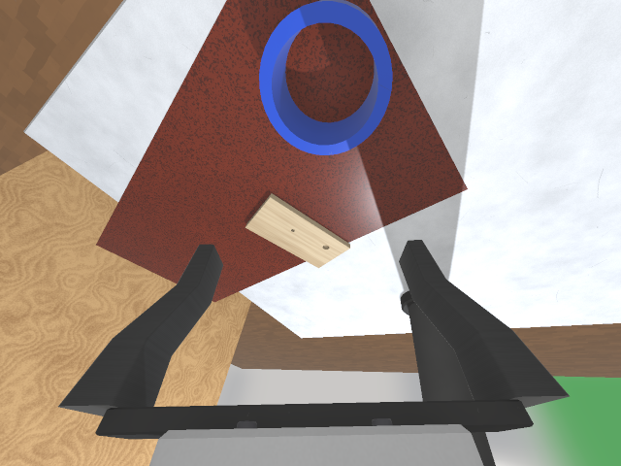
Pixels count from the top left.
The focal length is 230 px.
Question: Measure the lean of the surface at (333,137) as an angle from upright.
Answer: about 0°

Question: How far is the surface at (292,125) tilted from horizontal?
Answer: about 89°

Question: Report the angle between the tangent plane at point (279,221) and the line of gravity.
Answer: about 90°

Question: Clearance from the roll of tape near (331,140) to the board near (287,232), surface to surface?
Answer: about 10.0 cm

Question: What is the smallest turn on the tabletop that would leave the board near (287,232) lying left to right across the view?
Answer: about 37°

